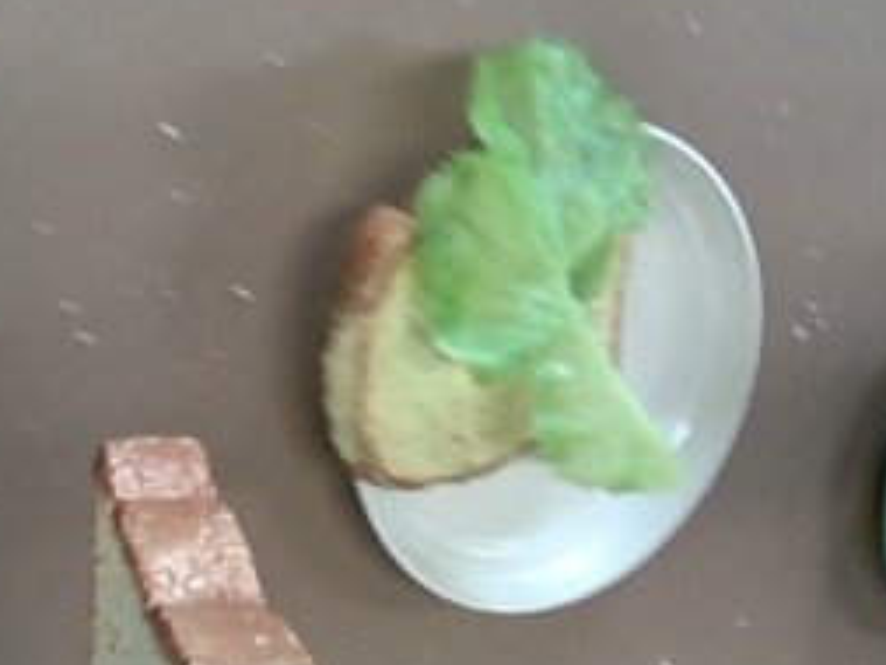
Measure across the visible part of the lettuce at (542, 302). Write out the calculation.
Actual span ~ 15.2 cm
Endpoints: (518, 48), (559, 469)
Apparent span = sqrt((559 - 518)**2 + (469 - 48)**2) = 423 px
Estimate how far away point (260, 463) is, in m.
0.489
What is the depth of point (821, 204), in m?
0.604
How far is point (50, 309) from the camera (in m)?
0.426
